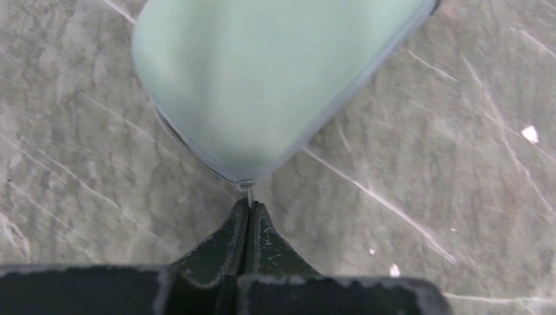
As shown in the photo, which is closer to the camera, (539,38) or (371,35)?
(371,35)

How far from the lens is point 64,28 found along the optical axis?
16.0cm

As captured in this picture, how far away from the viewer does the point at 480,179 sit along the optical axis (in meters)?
0.178

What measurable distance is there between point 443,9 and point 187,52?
0.494 feet

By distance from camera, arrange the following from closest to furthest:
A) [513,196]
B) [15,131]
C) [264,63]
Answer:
[264,63] → [15,131] → [513,196]

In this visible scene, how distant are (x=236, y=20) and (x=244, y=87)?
0.023 meters

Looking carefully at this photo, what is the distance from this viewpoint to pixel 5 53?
15.5 centimetres

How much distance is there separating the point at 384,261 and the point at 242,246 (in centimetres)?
9.9

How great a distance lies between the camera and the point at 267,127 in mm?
113

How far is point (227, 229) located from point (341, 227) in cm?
7.7

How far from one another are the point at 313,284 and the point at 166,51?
0.327ft

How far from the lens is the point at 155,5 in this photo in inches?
4.45

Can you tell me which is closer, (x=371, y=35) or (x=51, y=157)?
(x=371, y=35)

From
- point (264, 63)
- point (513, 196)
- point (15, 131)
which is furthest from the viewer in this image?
point (513, 196)

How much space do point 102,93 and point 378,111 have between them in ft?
0.445

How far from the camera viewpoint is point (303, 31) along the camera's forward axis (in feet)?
0.381

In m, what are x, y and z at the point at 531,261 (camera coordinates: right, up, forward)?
(0.131, -0.053, 0.176)

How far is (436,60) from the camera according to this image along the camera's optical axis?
0.185 m

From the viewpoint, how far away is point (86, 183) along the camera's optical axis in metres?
0.151

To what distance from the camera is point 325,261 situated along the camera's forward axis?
0.529 feet

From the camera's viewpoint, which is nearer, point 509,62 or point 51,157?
point 51,157

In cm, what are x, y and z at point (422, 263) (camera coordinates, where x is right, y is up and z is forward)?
(7.2, -5.2, 16.8)

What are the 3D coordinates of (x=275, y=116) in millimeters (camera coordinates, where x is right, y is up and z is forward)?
(-1, 13, 114)
